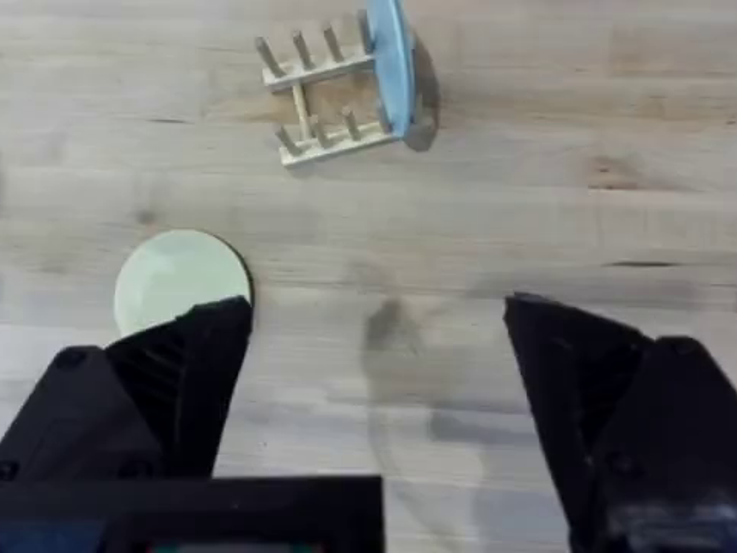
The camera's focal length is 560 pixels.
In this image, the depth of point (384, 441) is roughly 443 millimeters.
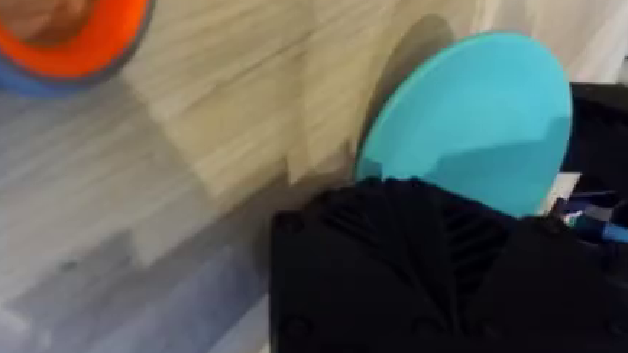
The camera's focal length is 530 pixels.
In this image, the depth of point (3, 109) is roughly 84 millimeters.
